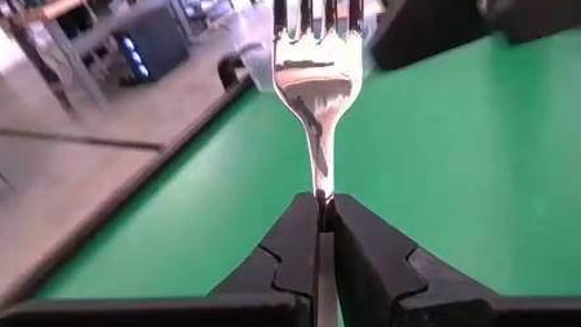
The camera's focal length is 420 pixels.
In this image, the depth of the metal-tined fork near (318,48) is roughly 10cm.
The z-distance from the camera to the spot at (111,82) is 369cm.
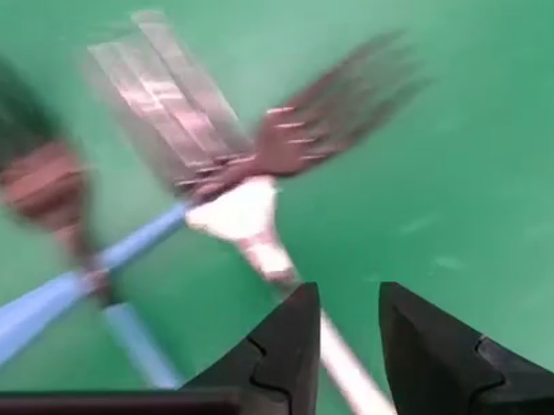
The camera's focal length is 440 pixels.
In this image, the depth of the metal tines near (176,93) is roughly 14cm.
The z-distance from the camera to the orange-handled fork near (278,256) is 14cm.
